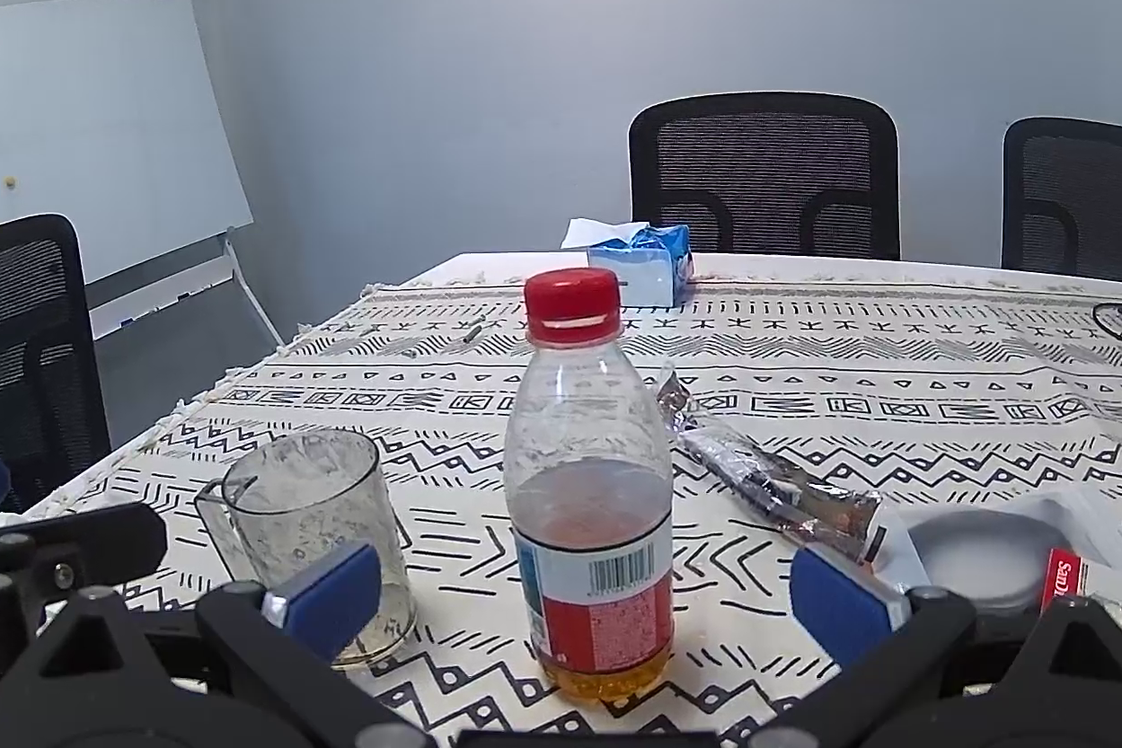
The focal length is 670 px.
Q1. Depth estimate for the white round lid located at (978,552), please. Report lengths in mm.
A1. Around 302 millimeters

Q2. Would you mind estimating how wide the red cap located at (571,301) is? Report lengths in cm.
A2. Around 3.2 centimeters

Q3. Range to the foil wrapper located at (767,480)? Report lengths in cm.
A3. Around 37.0 centimeters

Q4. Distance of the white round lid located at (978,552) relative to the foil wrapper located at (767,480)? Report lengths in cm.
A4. Around 12.8 centimeters

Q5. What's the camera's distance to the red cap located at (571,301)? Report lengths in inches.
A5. Around 8.4 inches

